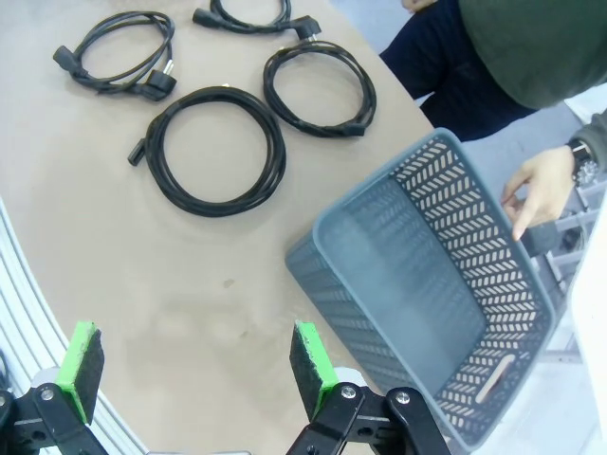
[request] So how far away from us is the basket near (379, 284) in this picture, in centimeters? Round it.
[reply] Approximately 42 cm.
[request] Measure the basket near (379, 284) to the point at (250, 209), straight line. In centimeters, please. Round it.
[reply] Approximately 18 cm.
[request] Camera distance of the point at (137, 251), in centimeters? Round it.
[reply] Approximately 35 cm.
[request] Measure how far the point at (265, 140) and the point at (137, 251) are from each other. In centimeters, please. Round it.
[reply] Approximately 20 cm.
[request] How distant is the point at (276, 435) from the point at (313, 123), in centimeters? Round it.
[reply] Approximately 38 cm.
[request] Depth difference? the point at (313, 123) vs. the point at (58, 187). In centimeters, please. Round it.
[reply] Approximately 10 cm.
[request] If I'm looking through this camera, how far away is the point at (250, 209), in centimeters? Round it.
[reply] Approximately 39 cm.
